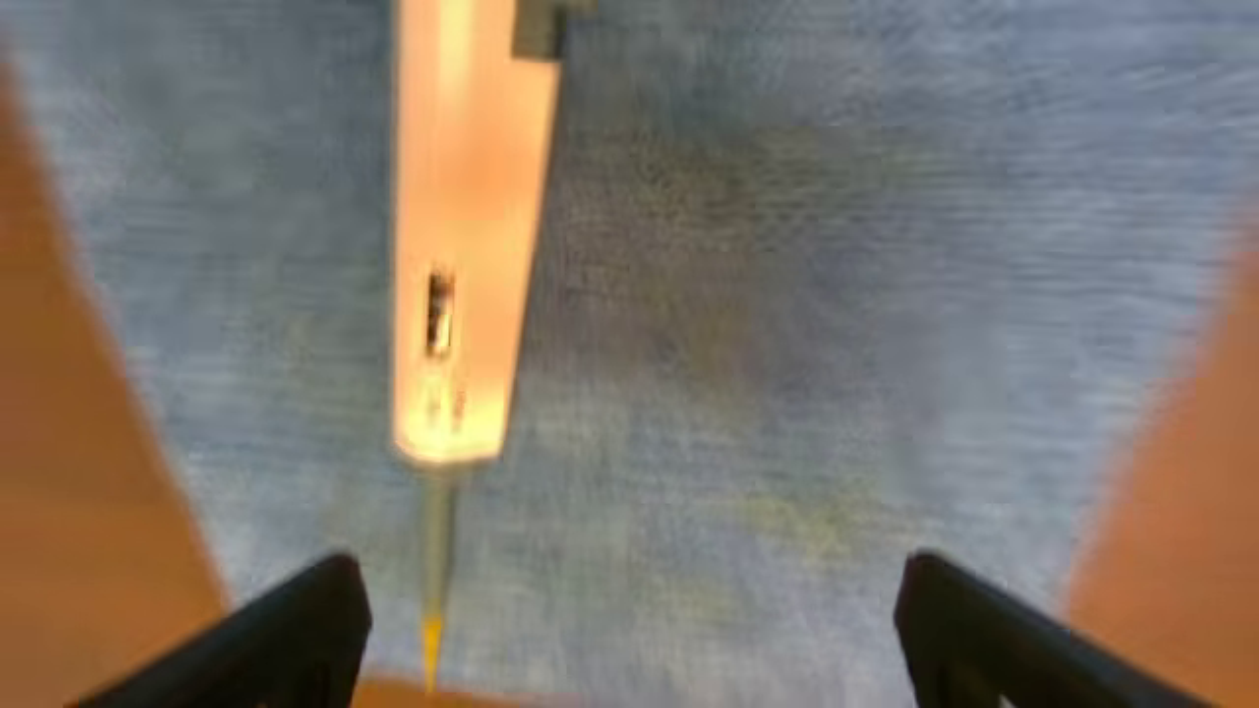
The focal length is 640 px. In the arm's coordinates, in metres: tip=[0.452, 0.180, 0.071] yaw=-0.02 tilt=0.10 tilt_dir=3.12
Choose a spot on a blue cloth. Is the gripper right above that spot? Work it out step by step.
Blue cloth: pixel (827, 317)
Going straight down, the gripper lands at: (666, 353)
Offset right in the image ≈ 0.039 m
Offset up in the image ≈ 0.012 m
Image right, in the arm's axes = (cos(yaw), sin(yaw)) = (cos(-0.02), sin(-0.02)) = (1.000, -0.020)
Image up, in the arm's axes = (-sin(yaw), cos(yaw)) = (0.020, 1.000)
Move = offset right × image right + offset up × image up = 0.039 × (1.000, -0.020) + 0.012 × (0.020, 1.000) = (0.039, 0.011) m
Target = tip + move = (0.452, 0.180) + (0.039, 0.011) = (0.491, 0.191) m
Distance to move = √(0.039² + 0.011²) = 0.041 m
Lined up (within 0.02 m)? 0.041 ≥ 0.02, so no
